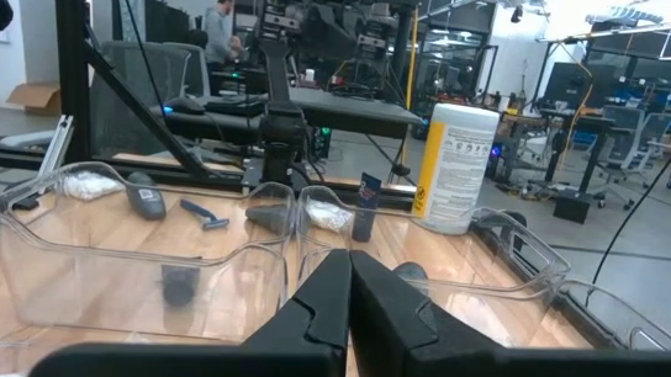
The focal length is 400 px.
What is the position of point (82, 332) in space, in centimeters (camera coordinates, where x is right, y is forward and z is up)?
(-22.2, 33.5, -12.6)

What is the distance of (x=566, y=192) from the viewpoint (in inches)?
182.06

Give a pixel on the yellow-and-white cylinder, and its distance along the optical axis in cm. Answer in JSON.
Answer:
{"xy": [456, 168], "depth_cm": 67.1}

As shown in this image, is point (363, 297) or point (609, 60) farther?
point (609, 60)

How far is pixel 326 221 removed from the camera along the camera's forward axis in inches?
24.75

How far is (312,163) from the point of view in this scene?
814 millimetres

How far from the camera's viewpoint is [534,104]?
16.308ft

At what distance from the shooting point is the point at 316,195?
74.8cm

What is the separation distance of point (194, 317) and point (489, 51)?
5.559m

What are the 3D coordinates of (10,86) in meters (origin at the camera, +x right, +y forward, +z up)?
(-3.600, 4.249, 1.128)

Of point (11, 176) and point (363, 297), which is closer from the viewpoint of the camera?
point (363, 297)

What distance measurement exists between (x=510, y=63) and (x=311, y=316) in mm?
5813

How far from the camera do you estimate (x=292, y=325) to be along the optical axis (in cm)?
6.3

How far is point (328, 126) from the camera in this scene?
113.3 cm

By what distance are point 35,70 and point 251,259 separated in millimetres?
5426

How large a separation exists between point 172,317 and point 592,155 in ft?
17.732

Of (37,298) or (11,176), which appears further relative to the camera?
(11,176)

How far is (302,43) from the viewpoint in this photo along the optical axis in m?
0.509
